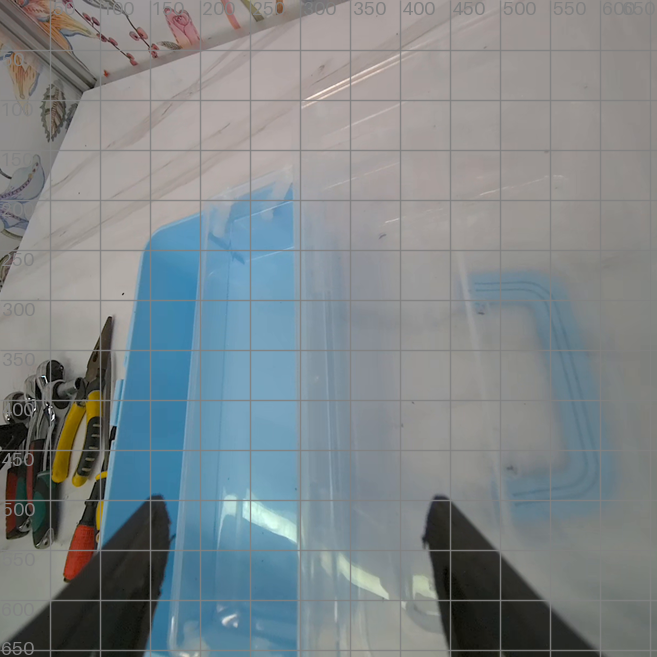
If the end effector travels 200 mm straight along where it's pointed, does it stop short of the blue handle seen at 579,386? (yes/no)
no
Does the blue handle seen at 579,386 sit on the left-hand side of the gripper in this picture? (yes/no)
no
